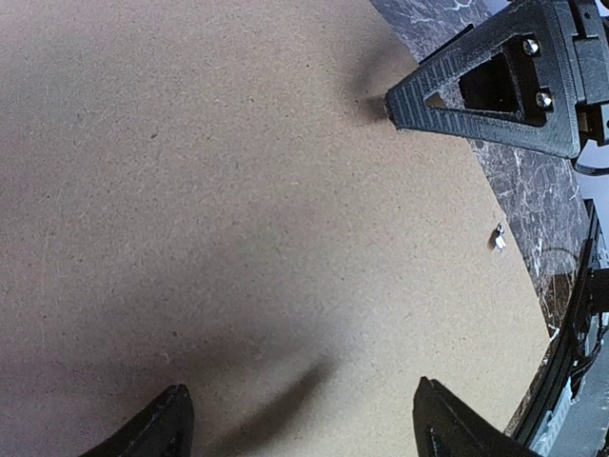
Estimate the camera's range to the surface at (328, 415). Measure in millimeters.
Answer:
Close to 118 mm.
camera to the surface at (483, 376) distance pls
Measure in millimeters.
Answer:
Roughly 155 mm from the viewpoint.
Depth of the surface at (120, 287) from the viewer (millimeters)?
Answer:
Its depth is about 97 mm.
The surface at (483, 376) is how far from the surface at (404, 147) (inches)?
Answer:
It comes to 5.4 in.
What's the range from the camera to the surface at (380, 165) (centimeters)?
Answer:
13.9 cm, roughly.
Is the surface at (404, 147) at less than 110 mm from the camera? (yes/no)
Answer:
no
